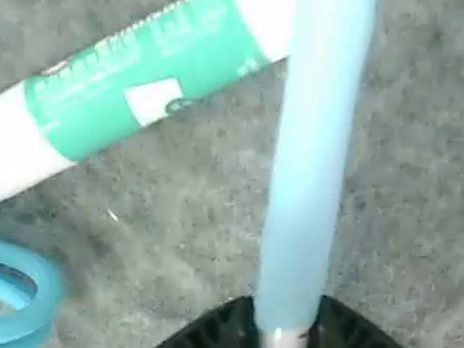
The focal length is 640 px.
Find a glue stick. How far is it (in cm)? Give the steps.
Location: (128, 75)
Edges: (103, 40), (148, 125)
Size in pixels = sqrt((148 - 103)^2 + (125 - 40)^2) = 96 px
Actual size ≈ 2.0 cm
Distance from the camera = focal length * actual size / size in pixels = 640 * 2.0 / 96 = 13.3 cm
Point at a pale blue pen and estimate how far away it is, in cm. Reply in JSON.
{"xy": [317, 118], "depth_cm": 10.5}
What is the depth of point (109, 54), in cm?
13.3
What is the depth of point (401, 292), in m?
0.164
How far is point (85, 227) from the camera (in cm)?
15.9
